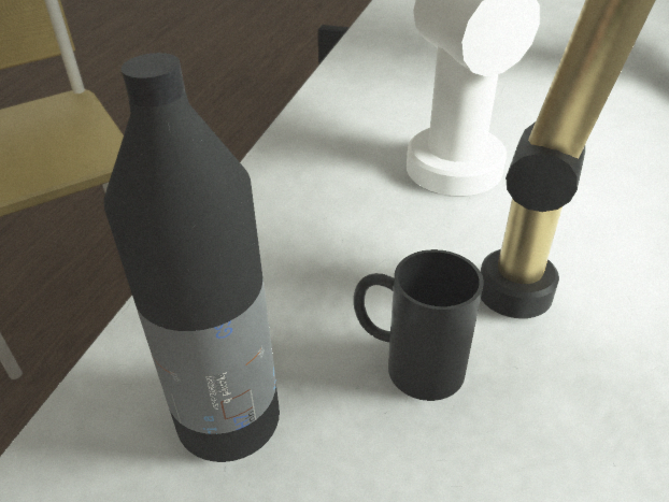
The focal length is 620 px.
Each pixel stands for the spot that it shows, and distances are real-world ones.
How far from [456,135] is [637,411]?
35.0 cm

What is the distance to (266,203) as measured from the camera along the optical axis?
0.750 meters

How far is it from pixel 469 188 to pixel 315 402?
34.1cm

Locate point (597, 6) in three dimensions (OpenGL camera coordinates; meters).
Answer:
(0.174, 0.162, -0.426)

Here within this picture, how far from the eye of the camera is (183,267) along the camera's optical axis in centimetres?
35.3

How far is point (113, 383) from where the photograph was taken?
54.9 cm

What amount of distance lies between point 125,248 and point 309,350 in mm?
257

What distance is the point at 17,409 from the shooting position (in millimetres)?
1361

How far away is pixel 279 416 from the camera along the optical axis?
0.520 metres

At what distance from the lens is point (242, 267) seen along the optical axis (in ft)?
1.245

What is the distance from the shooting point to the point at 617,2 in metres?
0.416

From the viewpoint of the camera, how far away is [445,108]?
71.1 cm

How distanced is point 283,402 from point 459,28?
0.398 metres

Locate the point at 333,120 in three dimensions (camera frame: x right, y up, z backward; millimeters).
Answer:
(-2, 187, -899)

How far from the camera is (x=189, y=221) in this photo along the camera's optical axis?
13.30 inches

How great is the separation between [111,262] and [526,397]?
1.440m

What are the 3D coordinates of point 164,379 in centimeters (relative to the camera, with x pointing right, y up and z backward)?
(-12.3, -9.3, -44.0)
